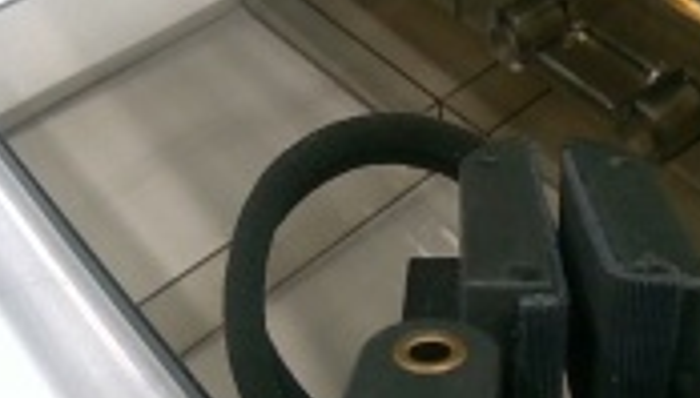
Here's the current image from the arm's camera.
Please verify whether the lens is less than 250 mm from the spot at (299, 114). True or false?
true
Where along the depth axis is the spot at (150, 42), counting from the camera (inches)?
About 8.0 in from the camera.
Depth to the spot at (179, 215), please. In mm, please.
Its depth is about 173 mm.
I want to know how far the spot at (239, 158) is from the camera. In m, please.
Estimated at 0.183 m.
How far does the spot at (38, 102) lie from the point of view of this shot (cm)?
I'd estimate 19.5 cm.
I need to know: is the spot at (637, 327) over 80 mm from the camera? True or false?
false
